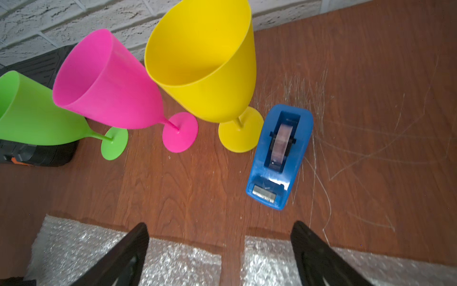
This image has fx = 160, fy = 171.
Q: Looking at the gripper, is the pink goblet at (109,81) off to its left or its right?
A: Left
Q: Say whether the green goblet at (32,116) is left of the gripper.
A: Yes
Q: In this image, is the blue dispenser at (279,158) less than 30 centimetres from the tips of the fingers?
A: Yes
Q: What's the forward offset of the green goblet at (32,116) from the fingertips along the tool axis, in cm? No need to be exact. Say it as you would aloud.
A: Thirteen centimetres
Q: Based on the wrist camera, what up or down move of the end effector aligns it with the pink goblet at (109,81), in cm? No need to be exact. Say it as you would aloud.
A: Seven centimetres up
